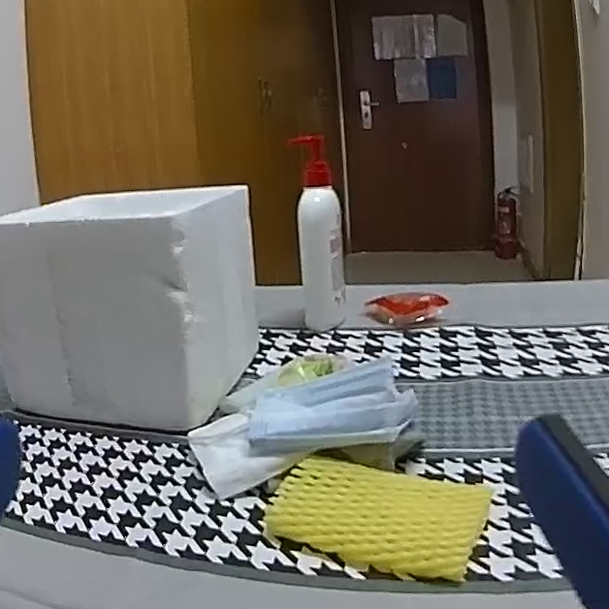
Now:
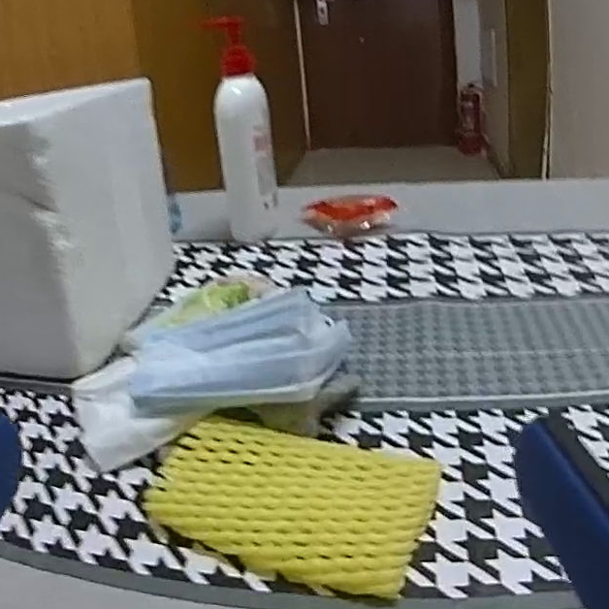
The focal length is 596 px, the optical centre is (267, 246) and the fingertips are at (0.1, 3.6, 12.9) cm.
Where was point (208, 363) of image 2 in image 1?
[313, 414]
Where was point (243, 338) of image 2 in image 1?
[342, 395]
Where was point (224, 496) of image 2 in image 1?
[329, 509]
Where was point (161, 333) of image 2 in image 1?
[272, 392]
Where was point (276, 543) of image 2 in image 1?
[371, 541]
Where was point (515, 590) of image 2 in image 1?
[550, 575]
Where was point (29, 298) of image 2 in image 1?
[154, 363]
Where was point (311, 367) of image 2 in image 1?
[394, 416]
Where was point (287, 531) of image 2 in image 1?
[379, 533]
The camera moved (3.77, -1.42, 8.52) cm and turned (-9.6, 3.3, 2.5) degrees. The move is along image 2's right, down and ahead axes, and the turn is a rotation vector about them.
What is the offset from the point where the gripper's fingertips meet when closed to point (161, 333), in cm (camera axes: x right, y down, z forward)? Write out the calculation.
In image 1: (272, 392)
Lens distortion: small
Corrected for the turn = (272, 392) rotated by (9.6, -3.3, -2.5) degrees = (242, 290)
Shift in x = 242 - 161 = 81 px
Pixels from centre = 242 - 267 = -25 px
Depth = (focal length * move right - pixels from centre * move ahead) / shift = (596 * 3.77 - (-25) * 8.52) / 81 = (2246.92 - (-213)) / 81 = 2459.92 / 81 = 30.4 cm
Right of the camera = (x - centre x) * depth / focal length = (161 - 267) * 30.4 / 596 = -5.4 cm
Down from the camera = (y - centre y) * depth / focal length = (333 - 246) * 30.4 / 596 = 4.4 cm
From the fingertips = (right, down, depth) - fingertips = (-5.4, 4.4, 30.4) - (0.1, 3.6, 12.9) = (-5.5, 0.8, 17.5) cm
Between the fingers? no
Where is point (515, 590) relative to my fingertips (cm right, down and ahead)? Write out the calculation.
In image 1: (550, 575)
Lens distortion: too large to triangulate
Estimated depth ≈ 17.8 cm
Right of the camera ≈ 9.1 cm
Down from the camera ≈ 12.6 cm
From the fingertips = (right, down, depth) - fingertips = (9.1, 12.6, 17.8) - (0.1, 3.6, 12.9) = (9.0, 9.0, 4.9) cm
Between the fingers? no
